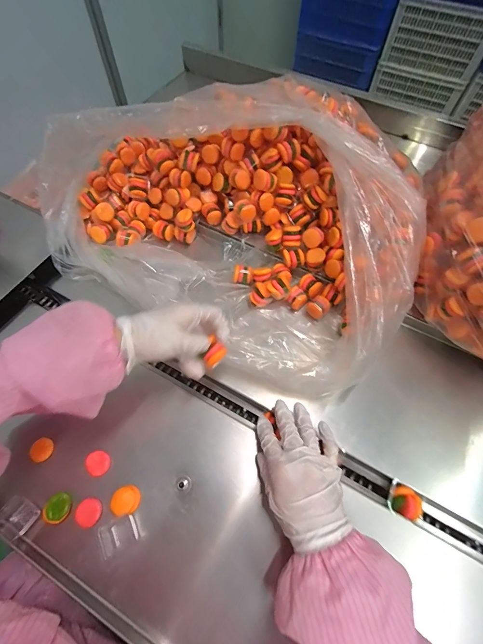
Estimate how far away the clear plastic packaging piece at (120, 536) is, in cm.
33.4
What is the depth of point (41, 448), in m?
0.365
